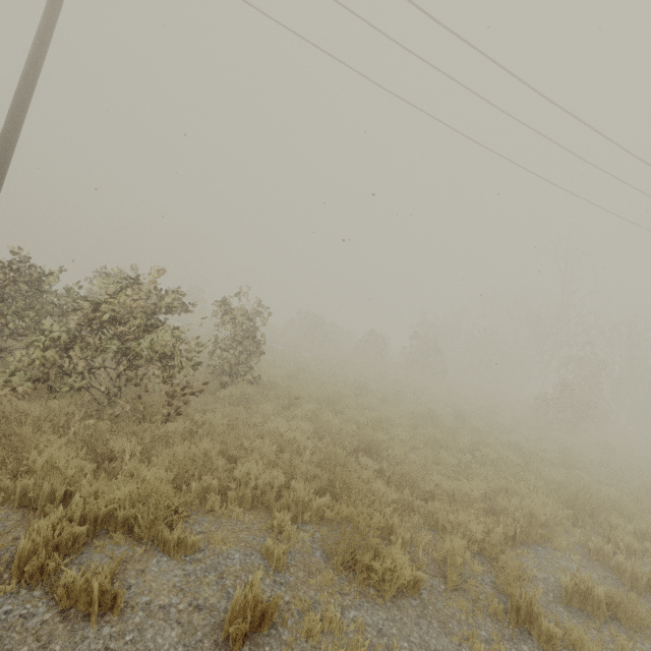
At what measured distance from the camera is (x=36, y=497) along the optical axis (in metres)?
3.69

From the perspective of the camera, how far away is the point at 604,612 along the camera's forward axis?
159 inches

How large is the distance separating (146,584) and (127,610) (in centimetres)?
28

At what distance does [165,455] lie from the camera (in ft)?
16.6

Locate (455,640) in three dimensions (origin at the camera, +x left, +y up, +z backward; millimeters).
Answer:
(-1308, -3175, -3283)

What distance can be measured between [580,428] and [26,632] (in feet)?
70.1

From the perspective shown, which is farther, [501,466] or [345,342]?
[345,342]

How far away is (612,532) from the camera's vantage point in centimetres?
596

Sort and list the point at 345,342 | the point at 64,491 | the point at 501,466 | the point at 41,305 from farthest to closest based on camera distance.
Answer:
the point at 345,342 → the point at 501,466 → the point at 41,305 → the point at 64,491

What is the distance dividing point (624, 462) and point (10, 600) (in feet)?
54.1

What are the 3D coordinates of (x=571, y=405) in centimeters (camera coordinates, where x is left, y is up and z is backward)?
(-1235, -401, -1636)

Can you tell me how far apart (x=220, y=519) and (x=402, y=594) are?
2.38 metres

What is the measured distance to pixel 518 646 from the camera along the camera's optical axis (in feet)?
11.2

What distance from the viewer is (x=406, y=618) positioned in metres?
3.40

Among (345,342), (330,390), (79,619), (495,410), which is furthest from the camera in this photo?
(345,342)

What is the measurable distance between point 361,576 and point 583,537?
4.86 m

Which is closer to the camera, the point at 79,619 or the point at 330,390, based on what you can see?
the point at 79,619

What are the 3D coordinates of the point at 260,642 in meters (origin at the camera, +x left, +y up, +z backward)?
(0.56, -2.73, -2.80)

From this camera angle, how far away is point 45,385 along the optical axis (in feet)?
20.5

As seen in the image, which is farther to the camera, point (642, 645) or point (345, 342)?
point (345, 342)

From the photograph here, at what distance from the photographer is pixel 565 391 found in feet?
55.0

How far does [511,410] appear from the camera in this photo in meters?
18.9

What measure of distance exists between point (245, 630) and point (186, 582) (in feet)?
2.83
